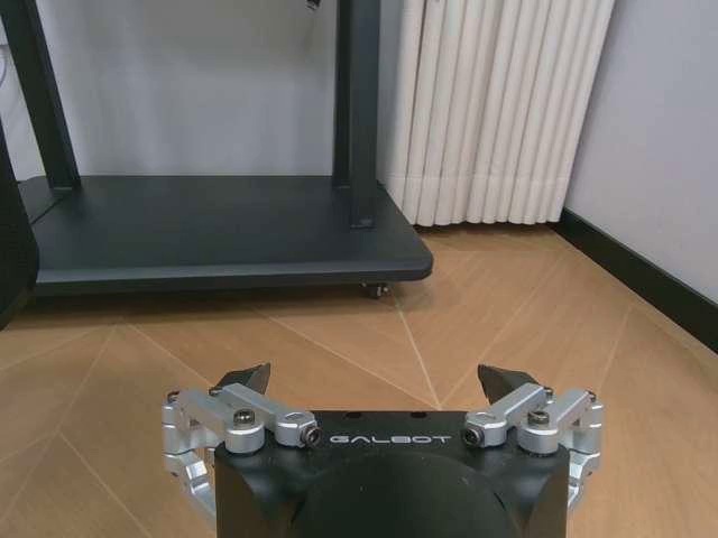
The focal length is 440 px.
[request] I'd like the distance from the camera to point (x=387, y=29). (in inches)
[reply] about 31.7 inches
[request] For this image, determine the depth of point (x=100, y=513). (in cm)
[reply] about 36.7 centimeters
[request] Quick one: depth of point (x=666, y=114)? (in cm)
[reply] about 69.3 centimeters
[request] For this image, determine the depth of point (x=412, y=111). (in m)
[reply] about 0.802 meters
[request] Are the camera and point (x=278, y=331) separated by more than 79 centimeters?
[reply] no
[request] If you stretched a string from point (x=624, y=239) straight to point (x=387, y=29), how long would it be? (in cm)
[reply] about 57.8 centimeters
